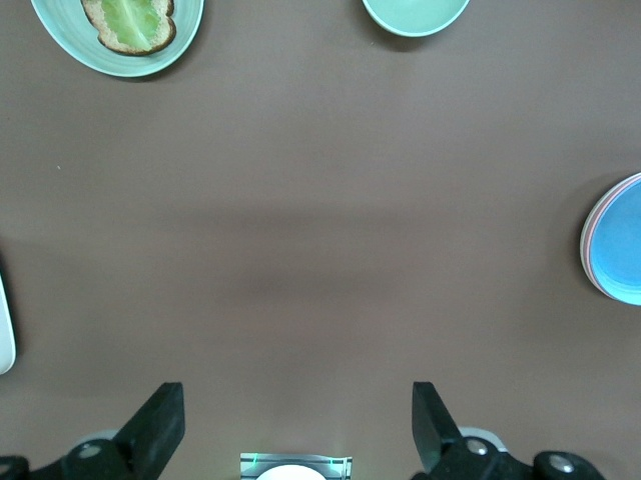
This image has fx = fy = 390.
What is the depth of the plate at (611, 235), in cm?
57.8
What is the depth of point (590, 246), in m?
0.544
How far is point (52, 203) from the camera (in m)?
0.537
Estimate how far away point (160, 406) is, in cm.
13.0
